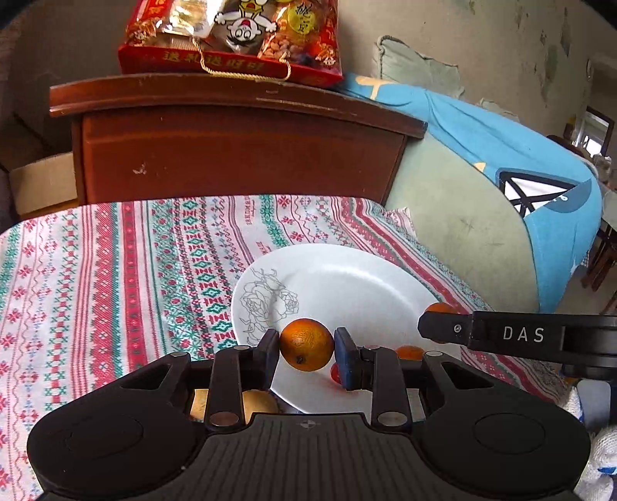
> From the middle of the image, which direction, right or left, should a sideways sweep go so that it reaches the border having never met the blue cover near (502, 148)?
left
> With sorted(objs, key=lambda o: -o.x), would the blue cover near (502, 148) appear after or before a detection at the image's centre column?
before
